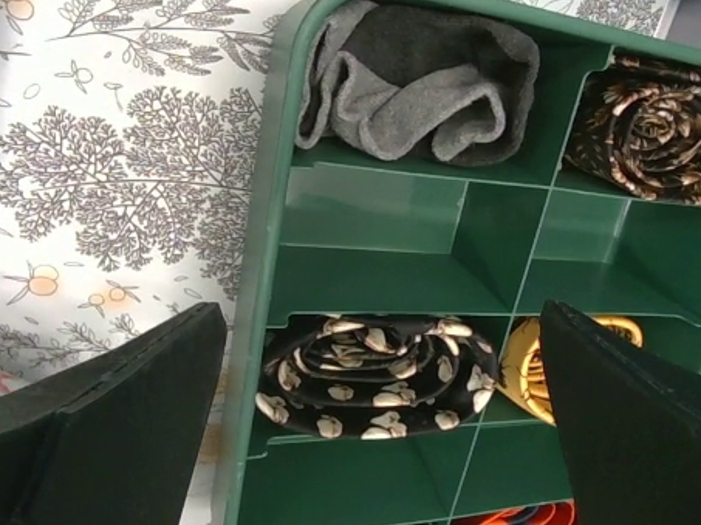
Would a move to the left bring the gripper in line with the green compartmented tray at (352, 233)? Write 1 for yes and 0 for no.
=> 1
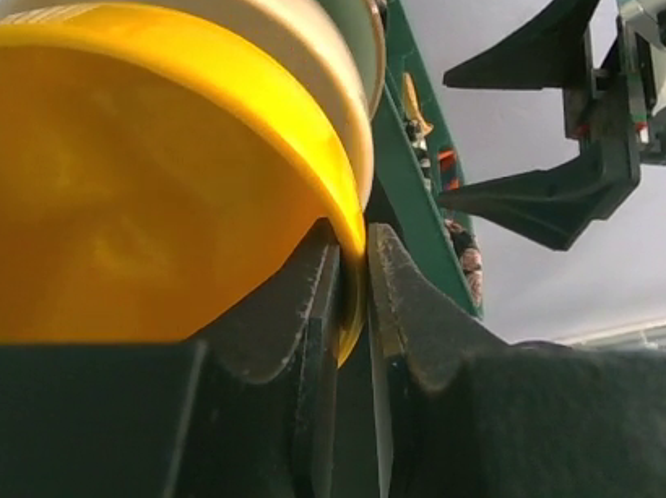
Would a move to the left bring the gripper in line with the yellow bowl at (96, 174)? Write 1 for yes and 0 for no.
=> 1
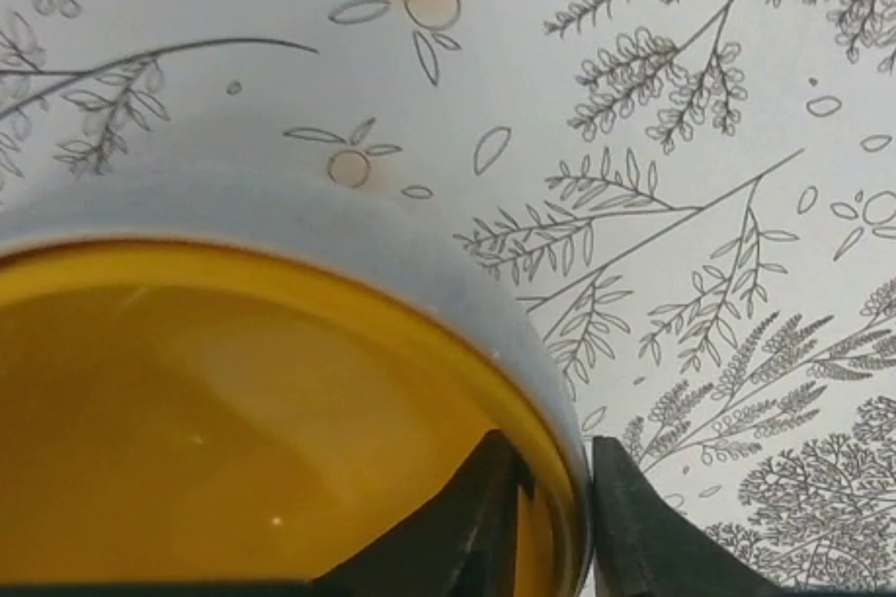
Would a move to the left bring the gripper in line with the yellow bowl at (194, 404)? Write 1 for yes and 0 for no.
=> 1
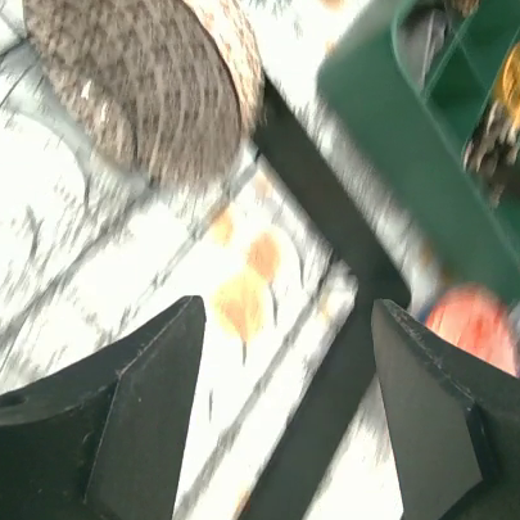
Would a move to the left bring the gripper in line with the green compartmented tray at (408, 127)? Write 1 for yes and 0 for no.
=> 0
